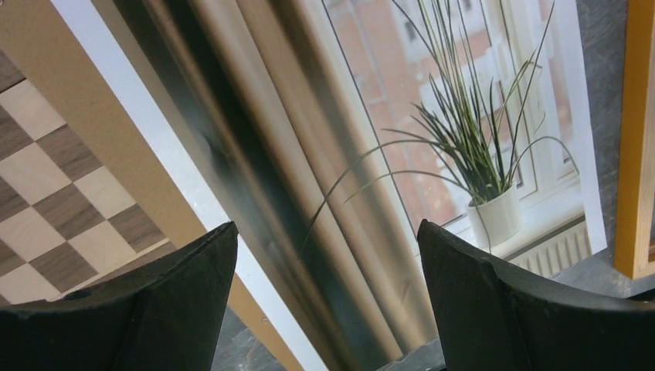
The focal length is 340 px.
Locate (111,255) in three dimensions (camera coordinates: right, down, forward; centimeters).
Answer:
(-15.1, 4.7, 22.6)

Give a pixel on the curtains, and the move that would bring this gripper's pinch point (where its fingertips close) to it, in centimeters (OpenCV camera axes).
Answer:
[308, 171], offset (-1.5, -2.9, 7.8)

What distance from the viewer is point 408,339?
0.301 metres

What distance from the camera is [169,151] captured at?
206 mm

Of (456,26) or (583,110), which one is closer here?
(456,26)

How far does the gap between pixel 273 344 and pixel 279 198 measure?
126 millimetres

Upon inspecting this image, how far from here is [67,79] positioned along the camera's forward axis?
0.184 metres

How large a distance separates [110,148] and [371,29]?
17.4 centimetres

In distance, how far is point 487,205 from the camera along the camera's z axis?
270mm

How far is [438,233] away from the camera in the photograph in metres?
0.124

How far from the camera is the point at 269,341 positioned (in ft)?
0.877

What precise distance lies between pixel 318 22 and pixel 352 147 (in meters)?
0.080

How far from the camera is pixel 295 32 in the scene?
0.650 ft

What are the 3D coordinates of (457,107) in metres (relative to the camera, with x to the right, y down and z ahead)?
(0.088, -0.057, 0.236)

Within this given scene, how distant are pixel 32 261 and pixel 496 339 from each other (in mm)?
277

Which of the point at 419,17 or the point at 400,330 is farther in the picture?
the point at 400,330

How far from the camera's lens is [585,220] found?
299 mm

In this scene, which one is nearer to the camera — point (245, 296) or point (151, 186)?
point (151, 186)
